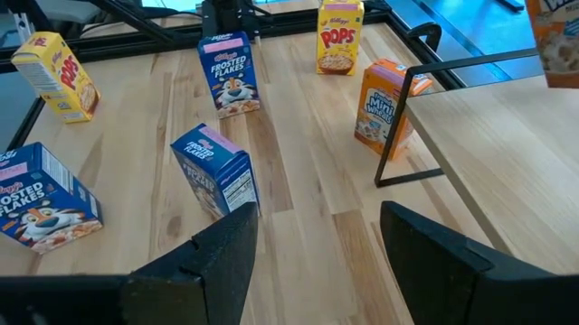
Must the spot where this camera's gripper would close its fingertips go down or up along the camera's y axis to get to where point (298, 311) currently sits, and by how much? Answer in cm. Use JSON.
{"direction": "down", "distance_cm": 13.7}

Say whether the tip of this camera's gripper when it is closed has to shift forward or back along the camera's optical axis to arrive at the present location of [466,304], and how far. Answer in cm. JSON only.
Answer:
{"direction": "back", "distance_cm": 4.9}

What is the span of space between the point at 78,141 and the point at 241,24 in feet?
1.294

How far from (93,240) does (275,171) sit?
0.809 feet

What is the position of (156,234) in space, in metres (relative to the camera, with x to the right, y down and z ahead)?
(-0.175, 0.089, 0.366)

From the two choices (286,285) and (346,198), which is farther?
(346,198)

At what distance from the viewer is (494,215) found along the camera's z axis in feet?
0.679

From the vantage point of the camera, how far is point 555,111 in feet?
0.890

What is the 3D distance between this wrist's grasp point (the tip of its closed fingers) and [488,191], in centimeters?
17.5

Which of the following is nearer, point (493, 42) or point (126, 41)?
point (126, 41)

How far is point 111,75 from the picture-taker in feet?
1.948

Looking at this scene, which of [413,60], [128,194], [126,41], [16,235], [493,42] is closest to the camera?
[16,235]

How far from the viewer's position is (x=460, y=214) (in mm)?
372

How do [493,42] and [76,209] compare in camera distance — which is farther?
[493,42]

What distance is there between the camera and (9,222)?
30.4cm

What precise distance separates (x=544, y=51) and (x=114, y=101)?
0.613m

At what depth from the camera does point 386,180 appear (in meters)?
0.404

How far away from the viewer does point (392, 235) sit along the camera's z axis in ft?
0.311

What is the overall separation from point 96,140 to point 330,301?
17.27 inches

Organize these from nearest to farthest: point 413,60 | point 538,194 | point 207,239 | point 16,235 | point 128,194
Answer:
1. point 207,239
2. point 538,194
3. point 16,235
4. point 128,194
5. point 413,60

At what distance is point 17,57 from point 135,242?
31.7 centimetres

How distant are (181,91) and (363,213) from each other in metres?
0.401

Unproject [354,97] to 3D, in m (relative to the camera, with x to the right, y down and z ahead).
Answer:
(0.105, -0.117, 0.525)

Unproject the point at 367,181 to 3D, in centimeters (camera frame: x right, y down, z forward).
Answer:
(10.1, 2.6, 40.9)

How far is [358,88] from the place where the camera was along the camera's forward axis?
54.3 cm

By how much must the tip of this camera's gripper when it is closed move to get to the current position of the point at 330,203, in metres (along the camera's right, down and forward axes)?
(0.036, 0.035, 0.279)

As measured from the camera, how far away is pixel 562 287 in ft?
0.133
